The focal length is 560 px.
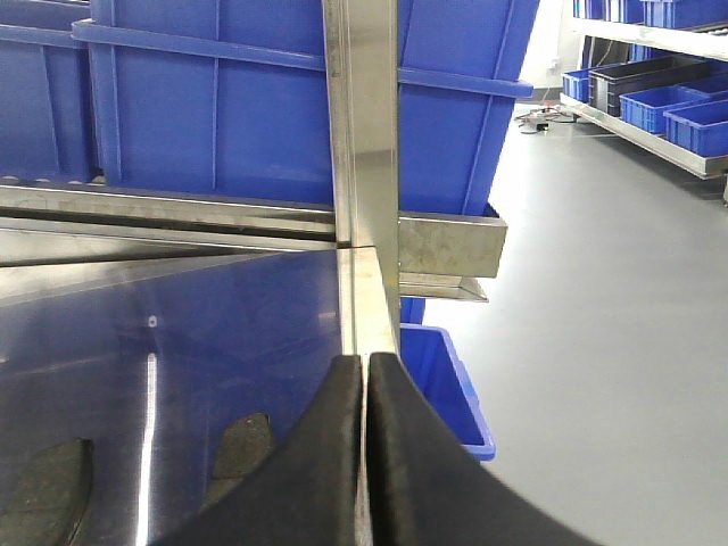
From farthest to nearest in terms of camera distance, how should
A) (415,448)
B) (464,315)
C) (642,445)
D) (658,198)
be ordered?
(658,198) → (464,315) → (642,445) → (415,448)

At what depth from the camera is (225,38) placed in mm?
567

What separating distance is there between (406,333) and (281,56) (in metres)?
0.752

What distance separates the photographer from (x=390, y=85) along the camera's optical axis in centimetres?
50.3

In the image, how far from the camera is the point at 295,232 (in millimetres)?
615

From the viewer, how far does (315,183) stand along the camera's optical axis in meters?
0.639

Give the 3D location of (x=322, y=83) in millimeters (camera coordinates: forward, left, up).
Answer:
(585, 45, 179)

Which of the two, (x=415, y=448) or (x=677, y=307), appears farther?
(x=677, y=307)

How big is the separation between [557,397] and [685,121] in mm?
2019

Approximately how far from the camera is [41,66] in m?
0.596

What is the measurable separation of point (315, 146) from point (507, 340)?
139.1 cm

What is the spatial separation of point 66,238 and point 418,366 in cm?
83.1

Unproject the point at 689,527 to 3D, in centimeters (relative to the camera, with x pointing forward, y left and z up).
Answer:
(121.9, -69.8, -58.6)

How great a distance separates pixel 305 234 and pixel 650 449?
1.226 m

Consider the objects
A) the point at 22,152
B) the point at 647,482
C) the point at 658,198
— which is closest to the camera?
the point at 22,152

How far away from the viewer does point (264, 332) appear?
43.3 cm

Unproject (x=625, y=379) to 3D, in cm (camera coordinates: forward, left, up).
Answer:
(166.3, -76.0, -36.3)

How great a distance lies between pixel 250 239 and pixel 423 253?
19.2cm

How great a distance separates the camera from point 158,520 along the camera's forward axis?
0.282m

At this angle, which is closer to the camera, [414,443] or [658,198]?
[414,443]

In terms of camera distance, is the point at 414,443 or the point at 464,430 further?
the point at 464,430

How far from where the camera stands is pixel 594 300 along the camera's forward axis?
6.774 ft

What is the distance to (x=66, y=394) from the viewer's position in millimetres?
373
